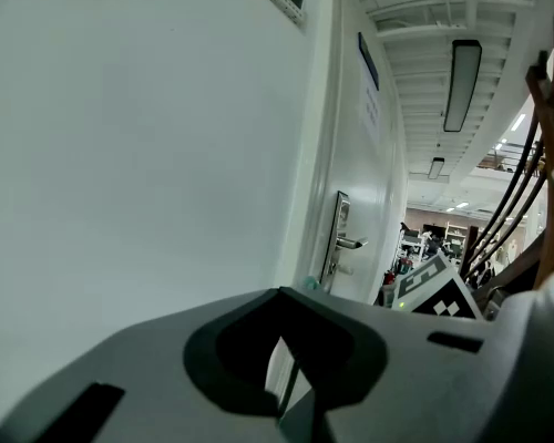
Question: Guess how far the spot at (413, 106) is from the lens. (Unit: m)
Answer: 1.410

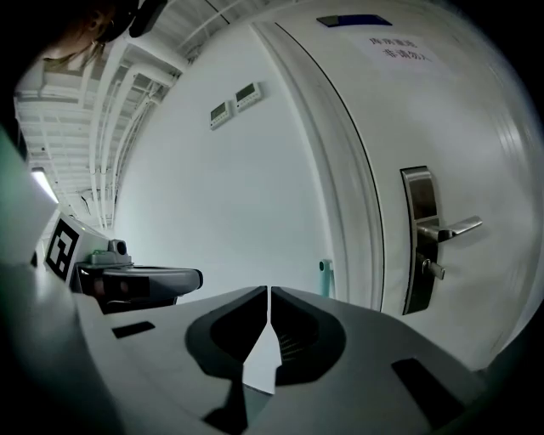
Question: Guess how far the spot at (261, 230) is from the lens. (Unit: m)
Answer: 0.321

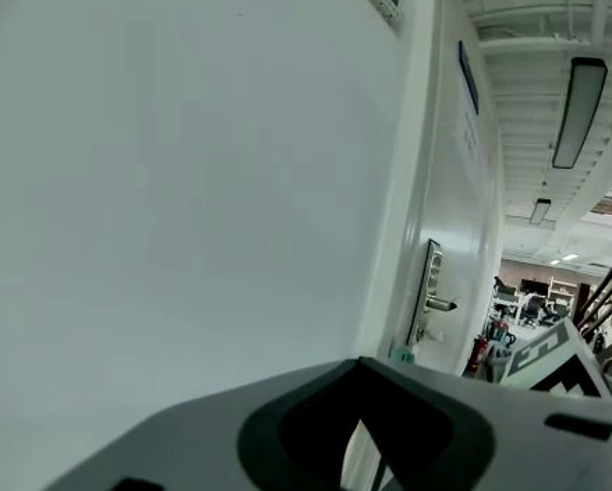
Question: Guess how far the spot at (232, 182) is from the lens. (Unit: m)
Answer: 0.144

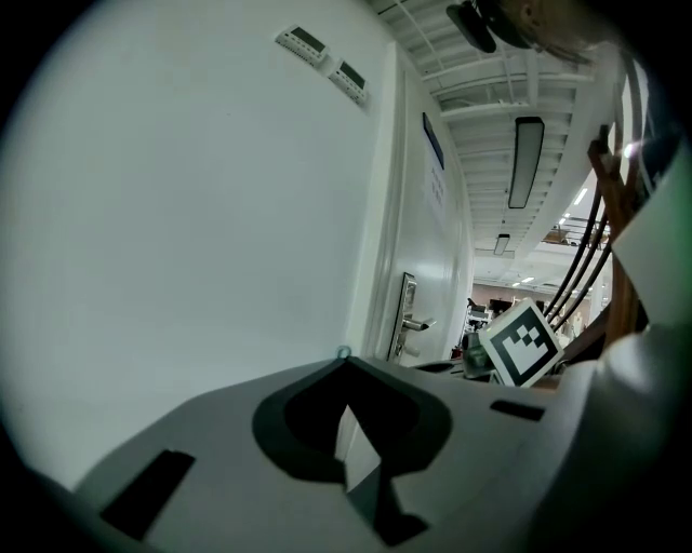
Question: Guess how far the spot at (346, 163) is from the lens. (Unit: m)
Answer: 0.224

